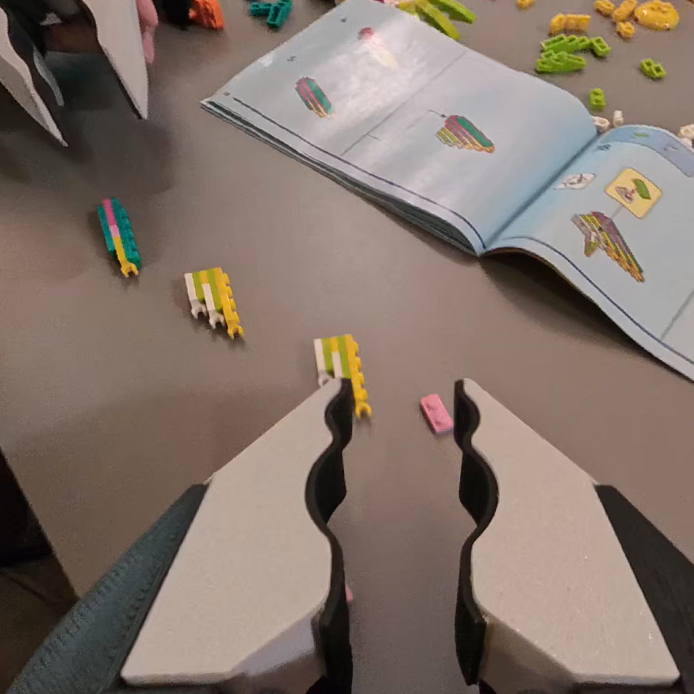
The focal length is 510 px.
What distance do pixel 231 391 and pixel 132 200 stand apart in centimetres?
13.3

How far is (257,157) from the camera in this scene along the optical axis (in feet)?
1.016

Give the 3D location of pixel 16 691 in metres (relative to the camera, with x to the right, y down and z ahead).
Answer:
(-0.040, 0.043, 0.061)

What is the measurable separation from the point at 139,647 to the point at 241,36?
40.3 cm

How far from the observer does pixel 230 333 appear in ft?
0.750

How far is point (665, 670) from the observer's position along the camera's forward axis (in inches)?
2.10

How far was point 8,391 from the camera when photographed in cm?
22.3

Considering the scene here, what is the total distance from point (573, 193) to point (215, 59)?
24.8 cm

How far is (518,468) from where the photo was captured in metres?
0.093

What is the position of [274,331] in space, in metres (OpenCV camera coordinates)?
(-0.030, -0.003, 0.234)

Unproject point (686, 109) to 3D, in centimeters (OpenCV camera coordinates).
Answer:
(21.4, -14.4, 32.2)

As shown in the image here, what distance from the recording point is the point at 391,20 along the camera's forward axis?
1.157 ft

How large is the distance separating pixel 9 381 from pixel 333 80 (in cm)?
24.1

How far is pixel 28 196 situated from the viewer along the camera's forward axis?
0.297 meters

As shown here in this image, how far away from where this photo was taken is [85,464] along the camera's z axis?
0.656ft

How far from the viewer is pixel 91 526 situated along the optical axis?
0.185 m
